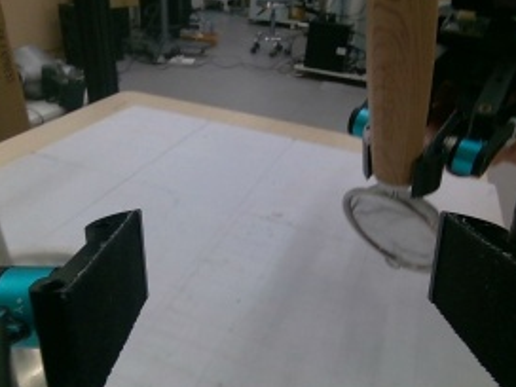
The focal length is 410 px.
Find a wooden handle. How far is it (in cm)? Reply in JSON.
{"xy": [397, 126], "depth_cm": 16.2}
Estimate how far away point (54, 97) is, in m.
2.266
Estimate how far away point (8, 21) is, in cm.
261.3
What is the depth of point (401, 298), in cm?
31.2
